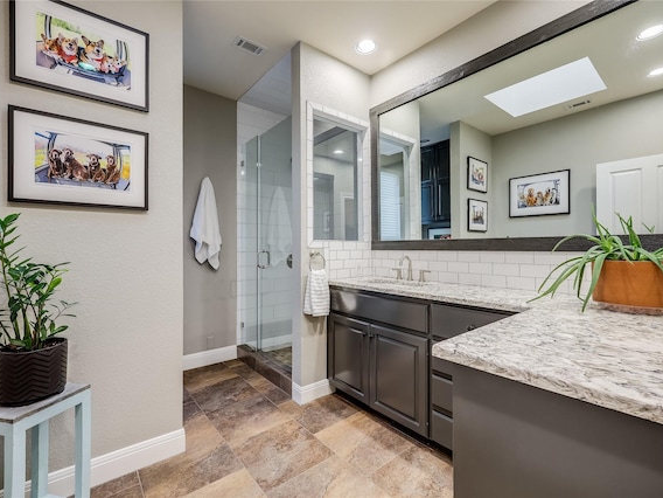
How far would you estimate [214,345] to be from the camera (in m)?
3.12

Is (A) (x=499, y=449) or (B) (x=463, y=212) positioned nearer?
(A) (x=499, y=449)

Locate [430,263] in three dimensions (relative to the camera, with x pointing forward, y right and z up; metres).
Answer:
(2.43, 0.78, -0.11)

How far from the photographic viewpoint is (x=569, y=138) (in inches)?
69.3

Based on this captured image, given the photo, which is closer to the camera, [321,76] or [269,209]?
[321,76]

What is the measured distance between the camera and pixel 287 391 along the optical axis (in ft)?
8.11

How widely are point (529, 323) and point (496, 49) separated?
6.16 ft

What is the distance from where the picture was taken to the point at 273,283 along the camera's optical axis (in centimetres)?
312

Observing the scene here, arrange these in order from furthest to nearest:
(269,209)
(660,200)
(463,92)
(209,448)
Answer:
(269,209) → (463,92) → (209,448) → (660,200)

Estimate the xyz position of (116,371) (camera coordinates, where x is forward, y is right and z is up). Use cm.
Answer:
(158, -112, -63)

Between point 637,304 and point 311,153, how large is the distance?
2039 mm

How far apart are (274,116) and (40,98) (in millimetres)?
2477

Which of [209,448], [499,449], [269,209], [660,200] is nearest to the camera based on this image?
[499,449]

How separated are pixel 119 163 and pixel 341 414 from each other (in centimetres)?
208

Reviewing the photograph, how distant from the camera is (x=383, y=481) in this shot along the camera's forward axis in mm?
1533

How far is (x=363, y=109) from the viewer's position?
2.80 meters

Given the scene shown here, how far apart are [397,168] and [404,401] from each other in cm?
183

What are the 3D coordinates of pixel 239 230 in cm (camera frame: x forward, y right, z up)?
(331, -100, 20)

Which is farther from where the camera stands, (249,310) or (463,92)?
(249,310)

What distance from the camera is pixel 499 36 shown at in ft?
6.54

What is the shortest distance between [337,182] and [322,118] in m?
0.54

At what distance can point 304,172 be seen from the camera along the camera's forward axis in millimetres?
2360

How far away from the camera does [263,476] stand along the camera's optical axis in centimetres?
156
